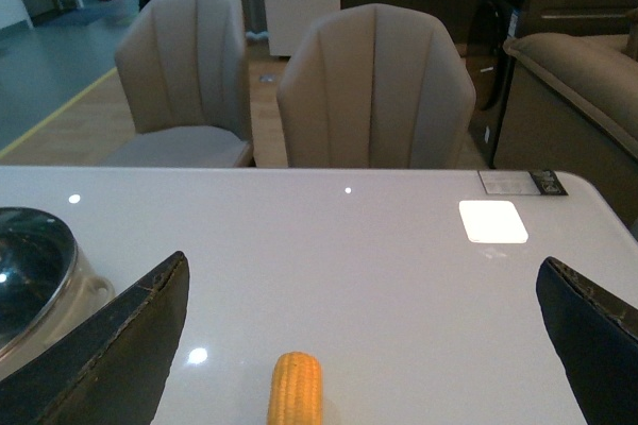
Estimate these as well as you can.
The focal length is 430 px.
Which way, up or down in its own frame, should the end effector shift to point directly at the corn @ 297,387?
Move down.
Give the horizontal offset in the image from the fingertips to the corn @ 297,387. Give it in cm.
3.5cm to the left, approximately.
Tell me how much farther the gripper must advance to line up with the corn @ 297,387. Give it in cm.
Close to 15.0cm.
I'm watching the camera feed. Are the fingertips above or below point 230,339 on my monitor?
The fingertips appear above point 230,339 in the 2D image.
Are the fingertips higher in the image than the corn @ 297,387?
Yes.
